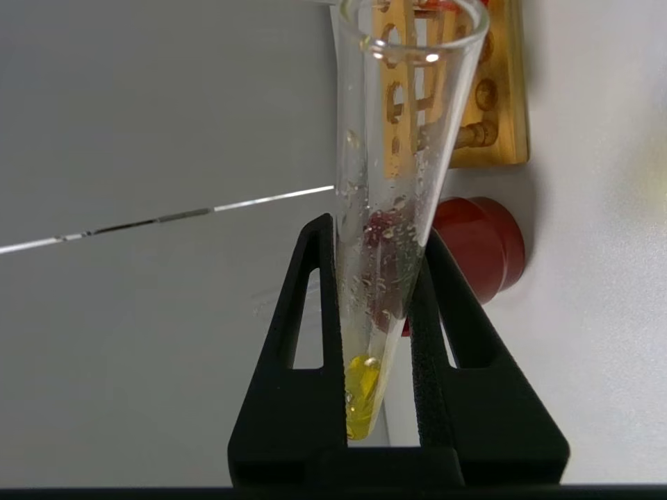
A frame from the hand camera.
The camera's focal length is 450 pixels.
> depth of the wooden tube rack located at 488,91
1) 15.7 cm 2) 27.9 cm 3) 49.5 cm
2
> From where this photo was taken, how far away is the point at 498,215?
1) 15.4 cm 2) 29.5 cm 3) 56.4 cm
2
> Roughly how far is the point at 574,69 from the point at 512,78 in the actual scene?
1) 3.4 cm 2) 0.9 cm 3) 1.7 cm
1
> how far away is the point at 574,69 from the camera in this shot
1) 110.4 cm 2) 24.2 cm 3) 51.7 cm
2
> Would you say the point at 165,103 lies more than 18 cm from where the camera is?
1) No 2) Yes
2
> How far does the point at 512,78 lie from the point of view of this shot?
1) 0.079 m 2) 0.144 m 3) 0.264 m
3
